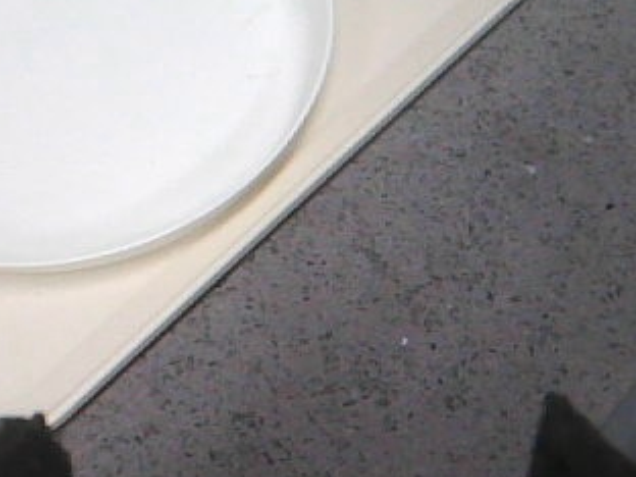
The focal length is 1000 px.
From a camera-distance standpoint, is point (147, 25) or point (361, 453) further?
point (147, 25)

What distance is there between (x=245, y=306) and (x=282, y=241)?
0.025 meters

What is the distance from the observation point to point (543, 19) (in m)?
0.358

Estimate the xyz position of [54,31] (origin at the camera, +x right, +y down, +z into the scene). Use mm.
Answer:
(-92, -72, 350)

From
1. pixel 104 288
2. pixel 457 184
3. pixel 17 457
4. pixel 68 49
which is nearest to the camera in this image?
pixel 17 457

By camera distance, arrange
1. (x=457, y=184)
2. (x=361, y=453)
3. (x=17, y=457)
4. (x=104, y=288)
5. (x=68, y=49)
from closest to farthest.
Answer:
(x=17, y=457) → (x=361, y=453) → (x=104, y=288) → (x=457, y=184) → (x=68, y=49)

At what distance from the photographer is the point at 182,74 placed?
0.341 m

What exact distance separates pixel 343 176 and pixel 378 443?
0.090 meters

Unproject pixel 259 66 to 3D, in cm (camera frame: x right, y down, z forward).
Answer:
(-2.0, -5.9, 34.1)

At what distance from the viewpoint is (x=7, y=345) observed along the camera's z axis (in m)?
0.294

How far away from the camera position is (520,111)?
0.339 m

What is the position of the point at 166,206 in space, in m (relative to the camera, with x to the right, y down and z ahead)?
(-0.048, -0.010, 0.314)

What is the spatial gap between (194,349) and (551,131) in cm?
13.9

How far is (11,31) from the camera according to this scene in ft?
1.148

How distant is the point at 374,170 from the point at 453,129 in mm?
31

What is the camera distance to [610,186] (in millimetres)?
325

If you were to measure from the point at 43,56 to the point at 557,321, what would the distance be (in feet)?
0.633

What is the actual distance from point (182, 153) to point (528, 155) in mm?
113

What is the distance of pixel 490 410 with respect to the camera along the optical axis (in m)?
0.288

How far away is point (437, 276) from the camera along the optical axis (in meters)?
0.309

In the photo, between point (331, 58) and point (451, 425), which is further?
point (331, 58)

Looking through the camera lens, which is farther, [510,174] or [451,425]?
[510,174]

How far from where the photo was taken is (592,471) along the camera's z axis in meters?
0.100
